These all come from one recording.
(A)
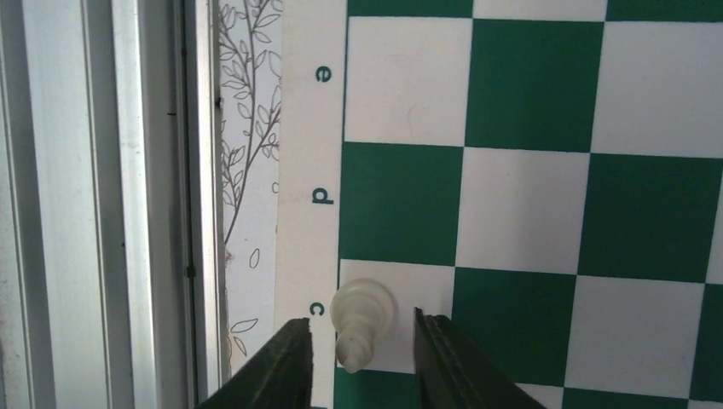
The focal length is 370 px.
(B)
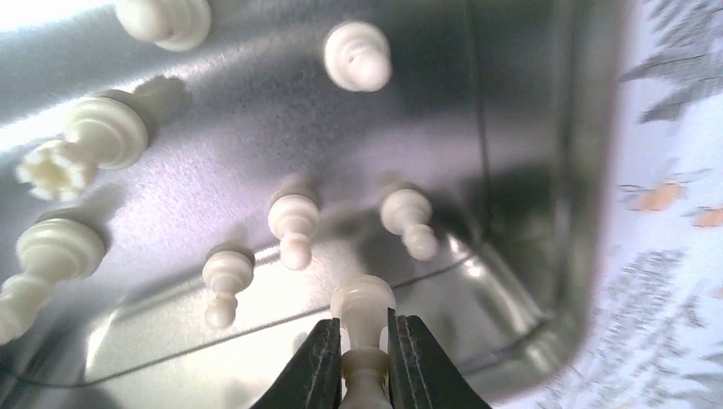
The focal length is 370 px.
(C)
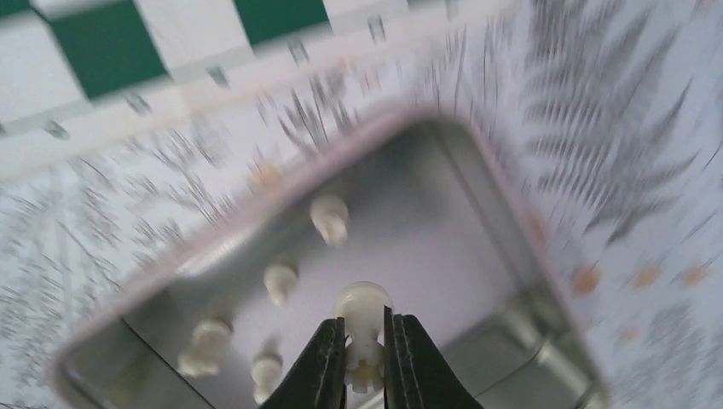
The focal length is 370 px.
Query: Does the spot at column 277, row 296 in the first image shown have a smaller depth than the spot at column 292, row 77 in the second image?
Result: No.
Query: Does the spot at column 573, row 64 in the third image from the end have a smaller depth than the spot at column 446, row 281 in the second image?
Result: Yes.
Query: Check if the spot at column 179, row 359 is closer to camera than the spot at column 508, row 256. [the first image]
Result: No.
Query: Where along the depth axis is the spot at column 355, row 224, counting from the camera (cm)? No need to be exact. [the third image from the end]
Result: 12 centimeters.
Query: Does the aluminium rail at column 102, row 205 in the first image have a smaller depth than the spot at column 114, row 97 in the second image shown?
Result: No.
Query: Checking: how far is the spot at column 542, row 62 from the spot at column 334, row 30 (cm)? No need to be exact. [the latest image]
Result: 11 centimeters.
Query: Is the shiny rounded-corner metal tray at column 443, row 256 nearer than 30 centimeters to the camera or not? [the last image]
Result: Yes.
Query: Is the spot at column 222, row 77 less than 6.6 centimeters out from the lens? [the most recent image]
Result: No.
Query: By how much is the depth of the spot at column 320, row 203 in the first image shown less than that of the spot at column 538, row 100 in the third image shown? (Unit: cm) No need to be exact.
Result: 7 centimeters.
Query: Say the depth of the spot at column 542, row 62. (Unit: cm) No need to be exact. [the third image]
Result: 18 centimeters.
